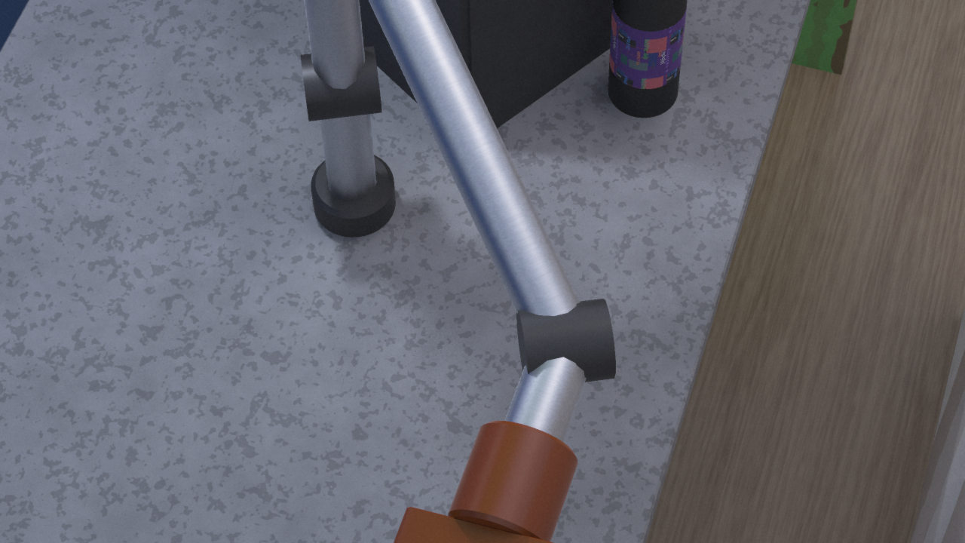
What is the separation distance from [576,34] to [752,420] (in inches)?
32.09

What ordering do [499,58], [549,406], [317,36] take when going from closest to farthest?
[549,406]
[317,36]
[499,58]

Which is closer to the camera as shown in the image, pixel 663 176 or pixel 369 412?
pixel 369 412

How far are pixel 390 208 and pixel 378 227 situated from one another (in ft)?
0.061

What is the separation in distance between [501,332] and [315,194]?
0.190 meters

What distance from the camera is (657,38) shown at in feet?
5.682

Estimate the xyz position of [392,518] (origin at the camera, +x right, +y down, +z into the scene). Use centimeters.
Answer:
(-6.8, 18.6, 161.9)

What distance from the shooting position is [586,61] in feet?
6.060

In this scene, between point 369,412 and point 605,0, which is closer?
point 369,412

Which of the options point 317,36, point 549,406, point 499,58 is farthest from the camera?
point 499,58

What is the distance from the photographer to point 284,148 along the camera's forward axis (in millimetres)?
1808

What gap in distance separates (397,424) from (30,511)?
286mm

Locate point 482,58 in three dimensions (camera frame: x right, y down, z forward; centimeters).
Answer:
(0.0, -17.1, 172.2)

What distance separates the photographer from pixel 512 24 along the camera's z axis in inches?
67.67

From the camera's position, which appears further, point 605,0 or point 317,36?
point 605,0

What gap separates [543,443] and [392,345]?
40.3 cm

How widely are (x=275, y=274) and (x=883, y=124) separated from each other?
3.950 feet

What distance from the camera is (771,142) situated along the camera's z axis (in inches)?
106.53

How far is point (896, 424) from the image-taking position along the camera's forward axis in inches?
97.80

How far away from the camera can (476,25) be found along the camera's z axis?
66.21 inches

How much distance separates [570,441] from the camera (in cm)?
165.3

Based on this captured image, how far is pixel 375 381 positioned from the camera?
5.524ft

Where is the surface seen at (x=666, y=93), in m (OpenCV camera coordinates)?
(0.154, -0.149, 1.801)
